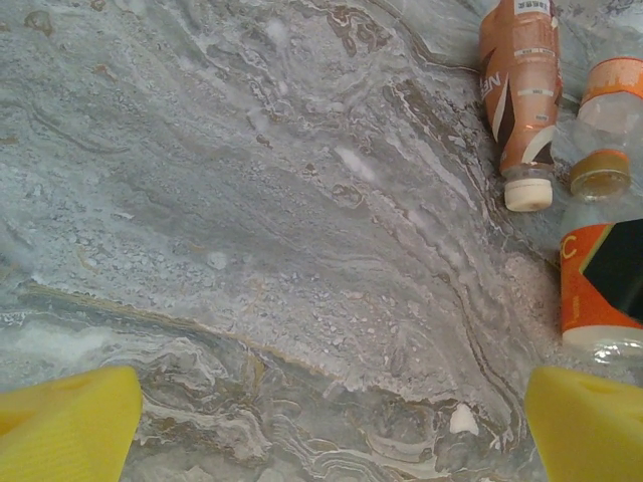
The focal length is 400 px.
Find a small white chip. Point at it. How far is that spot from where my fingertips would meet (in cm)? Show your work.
Where the fingertips would meet: pixel (331, 389), depth ≈ 9.3 cm
Small white chip: pixel (464, 420), depth ≈ 24.4 cm
Forward = object depth - fingertip depth = 24.4 - 9.3 = 15.1 cm
Right of the fingertips ≈ 8.5 cm
Down from the fingertips ≈ 7.6 cm
Total distance = √(forward² + right² + down²) = √(15.1² + 8.5² + 7.6²) = 18.9 cm
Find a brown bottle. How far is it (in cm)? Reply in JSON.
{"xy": [519, 89], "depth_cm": 28.8}
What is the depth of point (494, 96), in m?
0.303
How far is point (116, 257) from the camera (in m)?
0.199
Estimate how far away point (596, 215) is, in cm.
34.7
